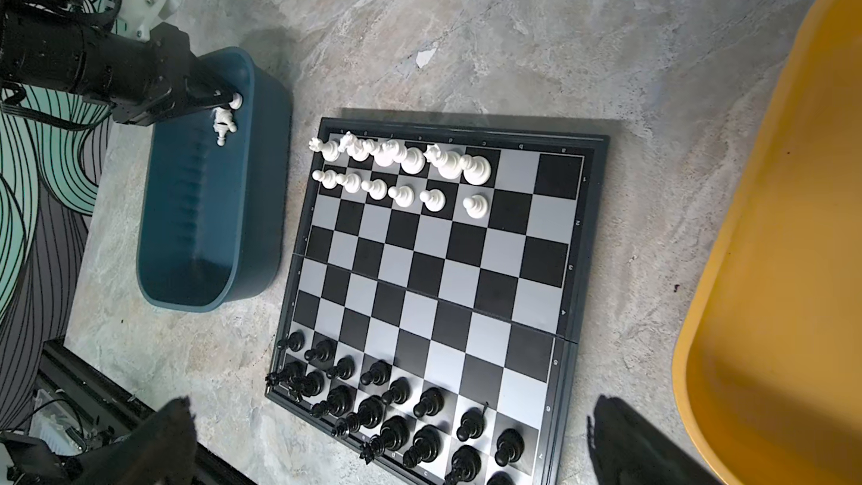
Question: Which direction in the picture, right or left, would the white pawn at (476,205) travel if it were pushed directly toward the gripper?
Answer: left

Question: If the camera pans left, does the yellow tray at (810,358) leave the frame earlier or later than whatever is at the centre right now?
Answer: earlier

Question: From the camera's view, to sweep the white pawn away from the gripper, do you sweep to the left?
Answer: no

